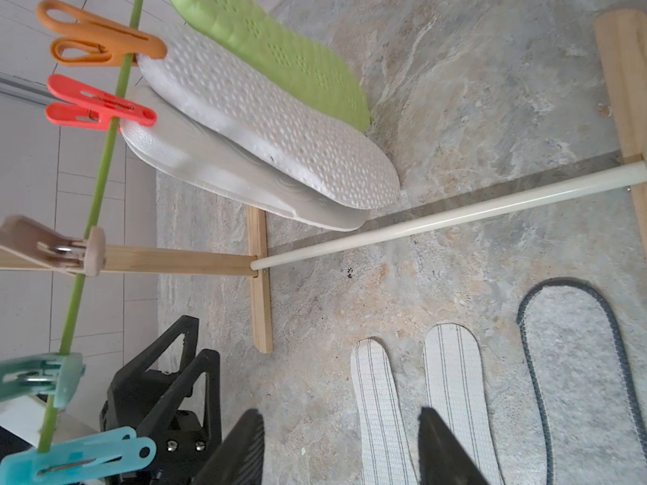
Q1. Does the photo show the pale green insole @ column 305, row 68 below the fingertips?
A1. no

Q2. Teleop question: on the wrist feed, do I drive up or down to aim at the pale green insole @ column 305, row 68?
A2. up

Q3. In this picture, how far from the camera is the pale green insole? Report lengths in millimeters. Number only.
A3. 295

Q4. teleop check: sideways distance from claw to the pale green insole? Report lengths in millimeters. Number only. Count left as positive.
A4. 29

